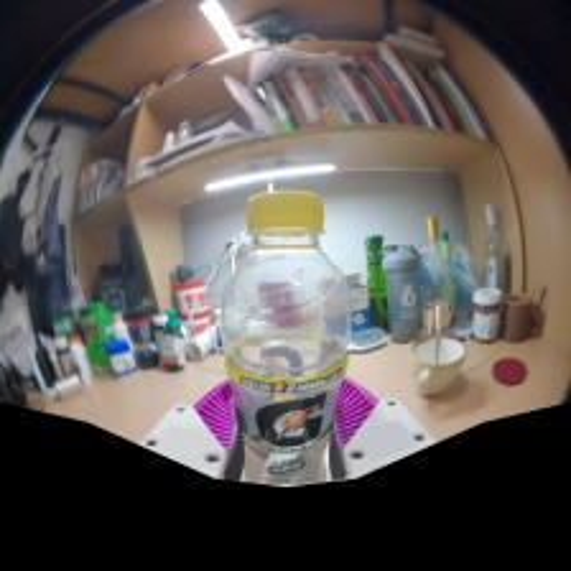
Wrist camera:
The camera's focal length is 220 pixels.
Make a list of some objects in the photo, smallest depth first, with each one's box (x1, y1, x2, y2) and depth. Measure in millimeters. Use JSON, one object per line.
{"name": "cream mug", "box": [410, 339, 466, 395], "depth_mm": 232}
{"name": "book", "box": [263, 79, 293, 133], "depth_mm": 412}
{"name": "gray shaker bottle", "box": [382, 245, 421, 344], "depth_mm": 435}
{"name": "green glass bottle", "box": [365, 235, 390, 331], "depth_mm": 543}
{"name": "red and white canister", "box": [176, 280, 209, 321], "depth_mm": 619}

